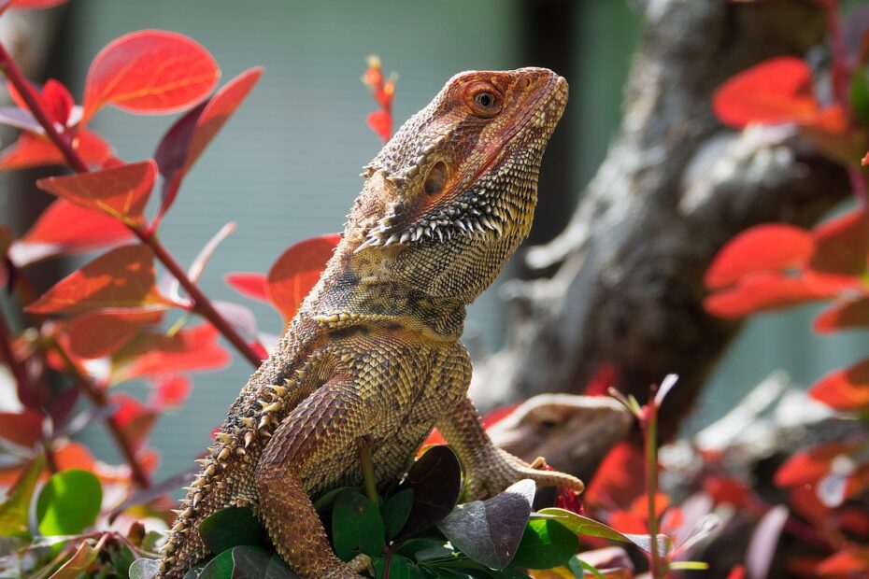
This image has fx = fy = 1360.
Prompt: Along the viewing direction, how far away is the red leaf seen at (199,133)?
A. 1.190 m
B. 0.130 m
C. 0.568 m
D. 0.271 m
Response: D

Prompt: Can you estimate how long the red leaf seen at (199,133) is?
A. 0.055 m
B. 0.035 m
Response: B

